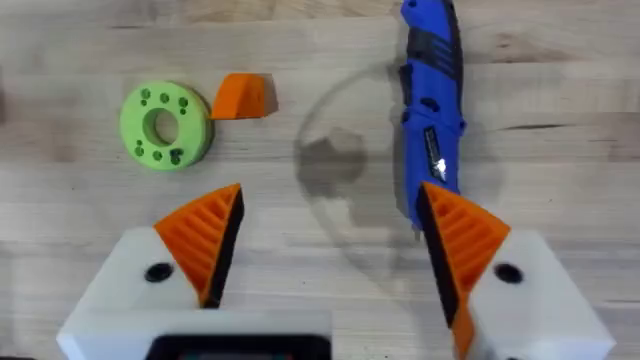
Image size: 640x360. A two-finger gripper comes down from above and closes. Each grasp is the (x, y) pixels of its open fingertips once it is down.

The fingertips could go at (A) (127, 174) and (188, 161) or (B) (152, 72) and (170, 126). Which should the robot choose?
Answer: B

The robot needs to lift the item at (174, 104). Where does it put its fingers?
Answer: [[161, 71], [169, 123]]

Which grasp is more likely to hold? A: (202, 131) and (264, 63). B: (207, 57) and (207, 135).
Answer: A

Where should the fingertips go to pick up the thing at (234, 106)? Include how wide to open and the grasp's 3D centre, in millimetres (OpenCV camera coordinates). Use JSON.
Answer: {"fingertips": [[195, 114], [273, 78]], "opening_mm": 74, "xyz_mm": [-76, -64, 305]}

